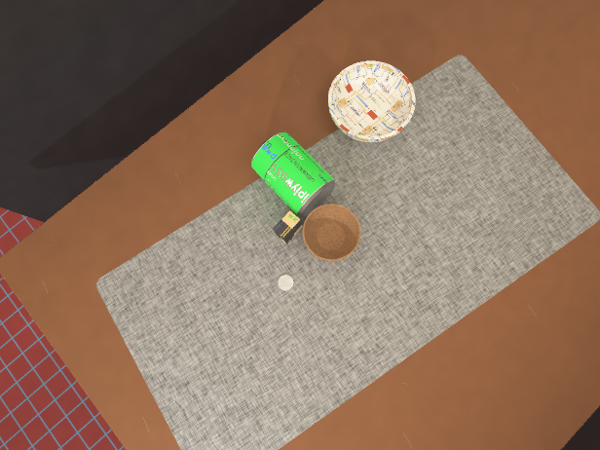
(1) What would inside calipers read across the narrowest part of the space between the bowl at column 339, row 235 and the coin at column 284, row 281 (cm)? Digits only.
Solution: 5
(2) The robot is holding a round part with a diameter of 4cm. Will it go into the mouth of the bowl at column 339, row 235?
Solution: Yes
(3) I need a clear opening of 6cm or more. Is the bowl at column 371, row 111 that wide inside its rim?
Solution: Yes
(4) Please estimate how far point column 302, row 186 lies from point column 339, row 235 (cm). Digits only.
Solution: 10
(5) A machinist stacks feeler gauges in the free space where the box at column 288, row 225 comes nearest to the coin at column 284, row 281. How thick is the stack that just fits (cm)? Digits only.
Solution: 5
